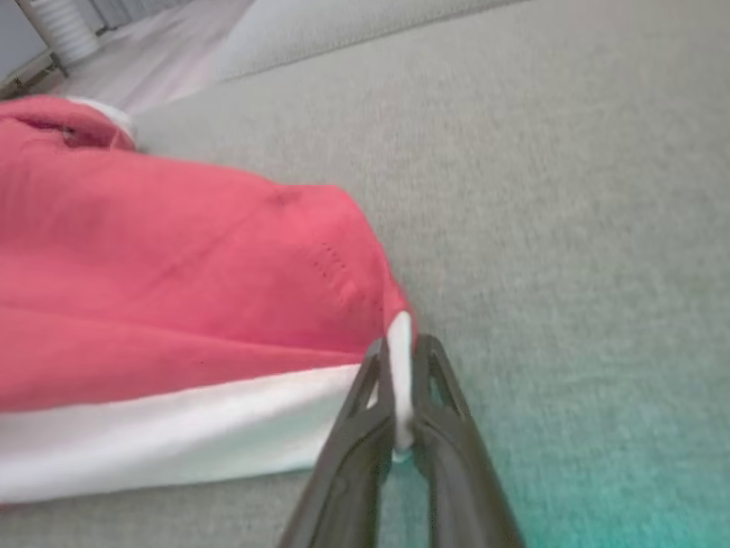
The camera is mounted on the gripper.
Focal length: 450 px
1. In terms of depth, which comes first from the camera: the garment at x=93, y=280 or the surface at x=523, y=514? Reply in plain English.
Looks like the surface at x=523, y=514.
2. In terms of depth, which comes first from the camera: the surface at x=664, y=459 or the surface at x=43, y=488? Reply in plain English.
Looks like the surface at x=664, y=459.
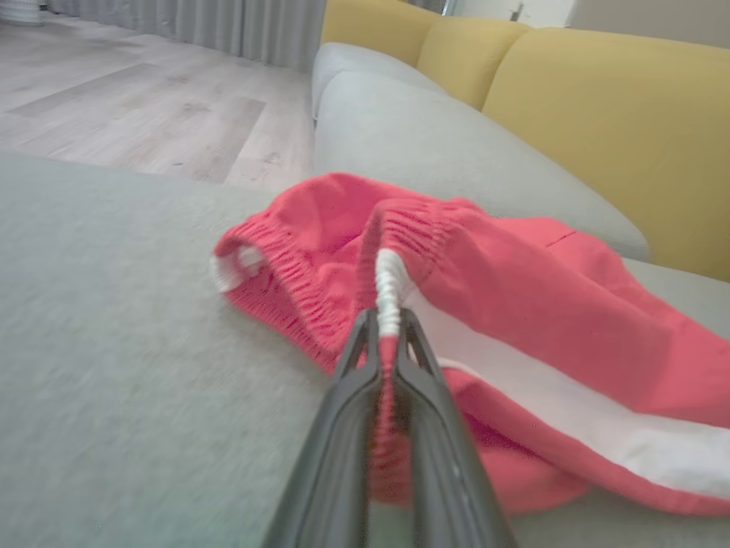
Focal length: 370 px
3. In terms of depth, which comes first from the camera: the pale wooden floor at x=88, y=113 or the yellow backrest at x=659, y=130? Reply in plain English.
Looks like the yellow backrest.
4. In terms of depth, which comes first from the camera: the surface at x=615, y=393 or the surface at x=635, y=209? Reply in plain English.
Looks like the surface at x=615, y=393.
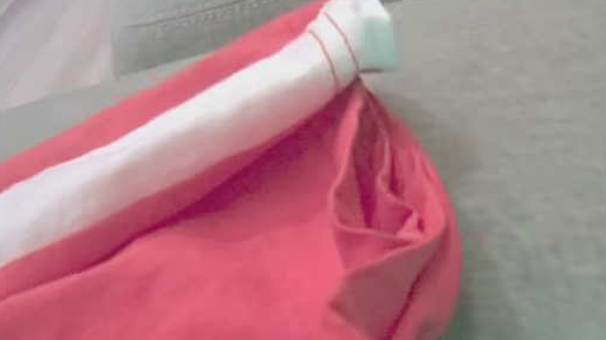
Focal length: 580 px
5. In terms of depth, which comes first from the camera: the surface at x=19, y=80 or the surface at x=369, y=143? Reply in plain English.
Looks like the surface at x=369, y=143.
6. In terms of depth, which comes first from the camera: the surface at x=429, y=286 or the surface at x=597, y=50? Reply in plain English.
Looks like the surface at x=429, y=286.
